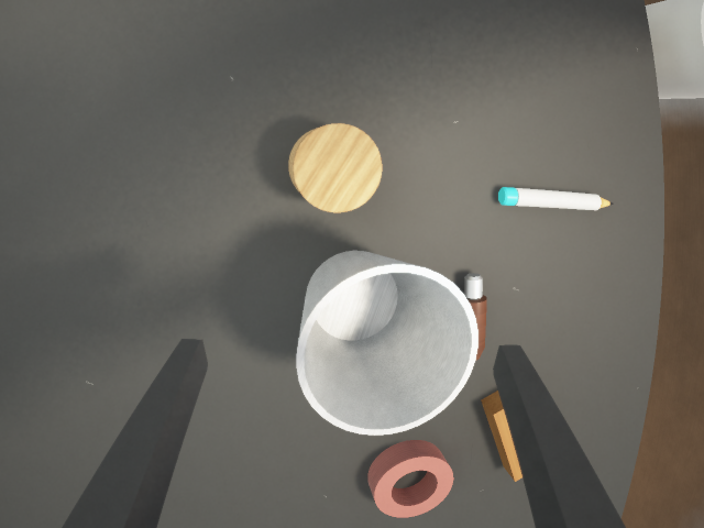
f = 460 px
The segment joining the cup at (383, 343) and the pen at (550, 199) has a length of 0.129 m.
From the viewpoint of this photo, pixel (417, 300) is 0.234 m away.
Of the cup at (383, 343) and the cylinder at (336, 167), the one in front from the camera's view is the cylinder.
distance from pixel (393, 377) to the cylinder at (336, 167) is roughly 0.105 m
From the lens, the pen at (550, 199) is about 0.254 m away.
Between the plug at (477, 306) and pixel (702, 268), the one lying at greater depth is pixel (702, 268).
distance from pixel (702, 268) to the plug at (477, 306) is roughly 0.490 m
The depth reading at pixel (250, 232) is 0.236 m.
